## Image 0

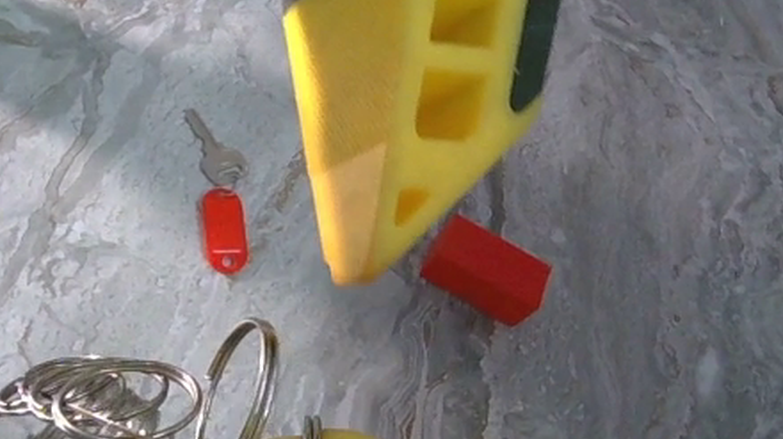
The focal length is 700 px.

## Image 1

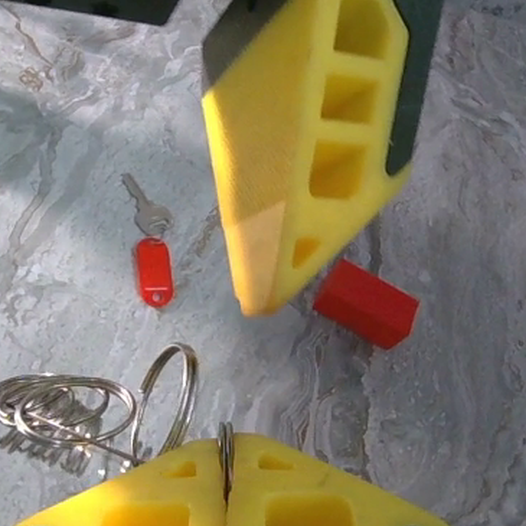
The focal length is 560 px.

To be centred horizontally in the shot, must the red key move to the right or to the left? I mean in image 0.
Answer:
Right.
